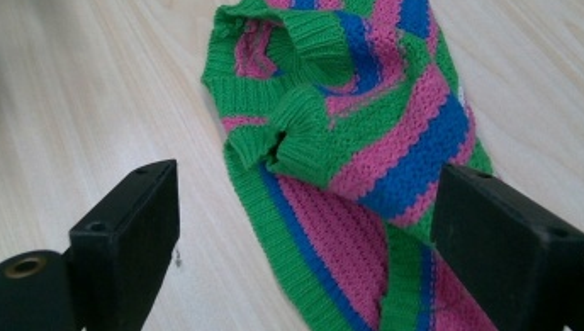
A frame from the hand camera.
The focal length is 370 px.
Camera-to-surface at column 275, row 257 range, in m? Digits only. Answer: 0.191
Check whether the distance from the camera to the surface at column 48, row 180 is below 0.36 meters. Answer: yep
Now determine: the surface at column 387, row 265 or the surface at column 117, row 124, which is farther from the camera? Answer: surface at column 117, row 124
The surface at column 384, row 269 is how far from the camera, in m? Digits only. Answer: 0.186
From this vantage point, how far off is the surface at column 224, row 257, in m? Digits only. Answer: 0.196
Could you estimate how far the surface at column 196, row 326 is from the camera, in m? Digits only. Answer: 0.189
